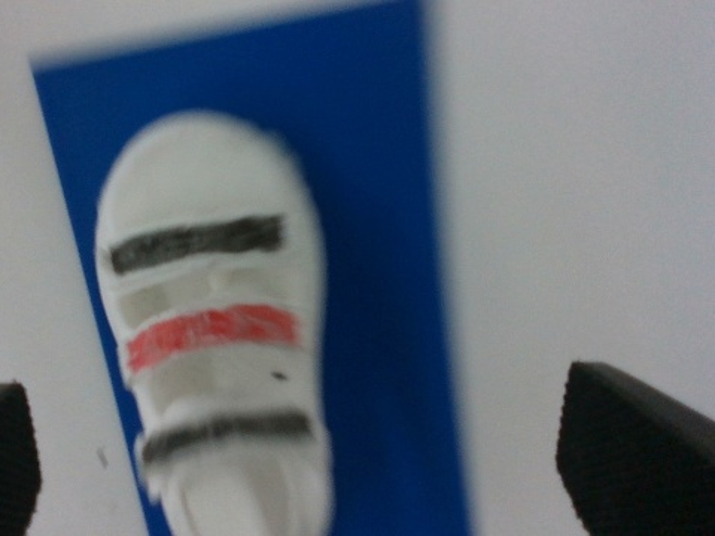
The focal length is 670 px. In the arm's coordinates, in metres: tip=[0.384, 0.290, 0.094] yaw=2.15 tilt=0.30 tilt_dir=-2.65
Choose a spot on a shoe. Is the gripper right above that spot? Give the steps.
Shoe: at (209, 298)
Where the gripper would land: (292, 362)
Error right in the picture ≈ -0.024 m
Error up in the picture ≈ 0.018 m
Picture right, in the arm's axes = (cos(yaw), sin(yaw)) = (cos(2.15), sin(2.15)) = (-0.547, 0.837)
Picture up, in the arm's axes = (-sin(yaw), cos(yaw)) = (-0.837, -0.547)
Move = error right * picture right + error up * picture up = -0.024 * (-0.547, 0.837) + 0.018 * (-0.837, -0.547) = (-0.002, -0.030) m
Target = tip + move = (0.384, 0.290) + (-0.002, -0.030) = (0.382, 0.260) m
Distance to move = sqrt((-0.002)^2 + (-0.030)^2) = 0.030 m
Lined up (within 0.02 m)? 0.030 >= 0.02, so no
